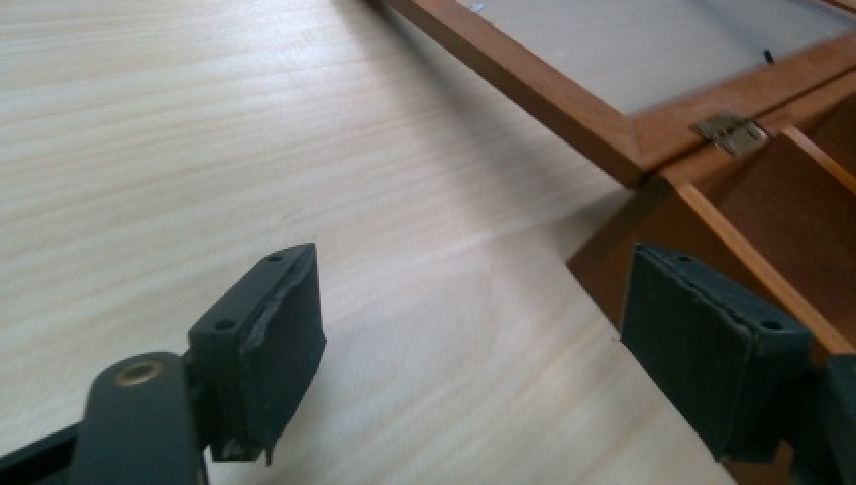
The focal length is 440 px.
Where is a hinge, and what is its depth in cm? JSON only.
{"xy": [735, 132], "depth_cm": 13.4}
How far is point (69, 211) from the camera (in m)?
0.124
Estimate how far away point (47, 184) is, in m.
0.127
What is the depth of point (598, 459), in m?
0.124
